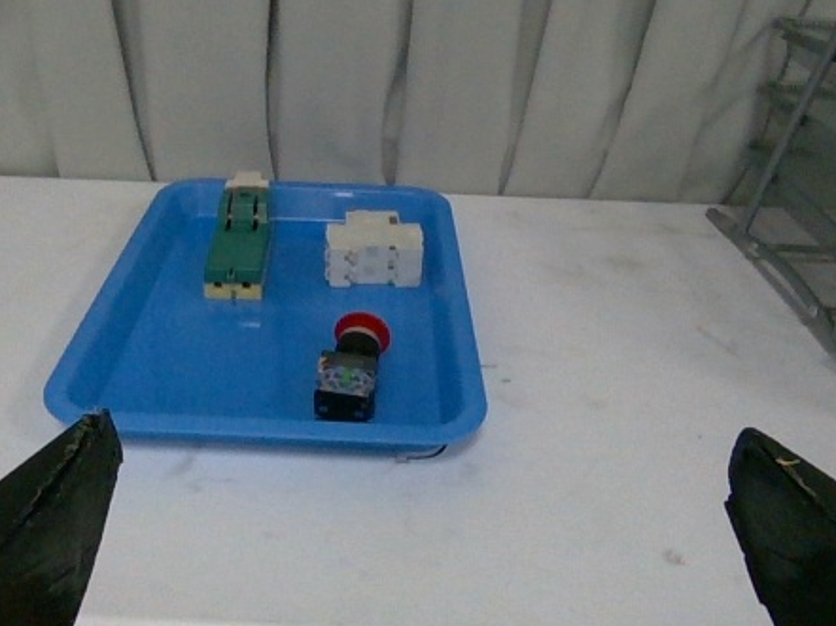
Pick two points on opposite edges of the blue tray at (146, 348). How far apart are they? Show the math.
Actual span ≈ 25.7 cm
Edges: (93, 303), (471, 326)
Span in the image = √((471 - 93)² + (326 - 303)²) = 379 px
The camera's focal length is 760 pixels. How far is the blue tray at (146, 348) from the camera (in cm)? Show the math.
Depth = focal length × actual span / span in the image = 760 × 25.7 / 379 = 51.5 cm
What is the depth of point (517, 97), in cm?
69.8
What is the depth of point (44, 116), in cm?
70.9
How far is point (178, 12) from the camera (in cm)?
64.3
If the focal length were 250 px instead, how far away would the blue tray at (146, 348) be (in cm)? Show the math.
Depth = focal length × actual span / span in the image = 250 × 25.7 / 379 = 17.0 cm
